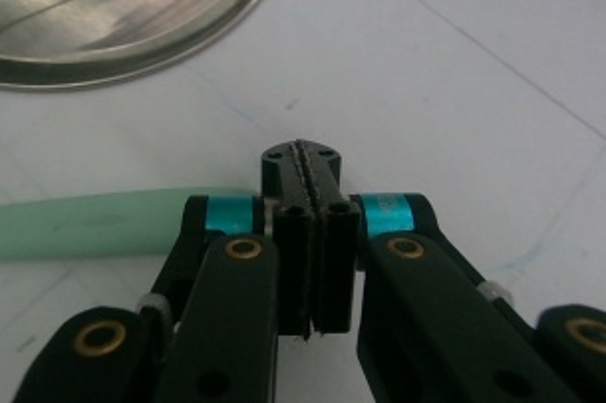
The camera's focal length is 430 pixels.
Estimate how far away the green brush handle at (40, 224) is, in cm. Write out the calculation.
Actual size ≈ 1.4 cm
Endpoints: (39, 201), (43, 256)
Size in pixels = √((43 - 39)² + (256 - 201)²) = 55 px
Distance = focal length × actual size / size in pixels = 430 × 1.4 / 55 = 10.9 cm
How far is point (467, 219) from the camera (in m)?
0.115
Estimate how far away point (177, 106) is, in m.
0.122
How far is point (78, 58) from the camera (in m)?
0.120
